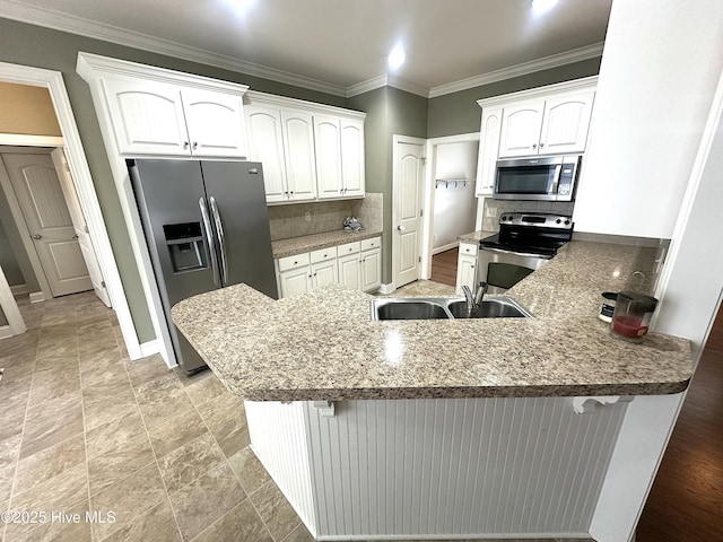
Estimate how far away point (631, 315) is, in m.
0.95
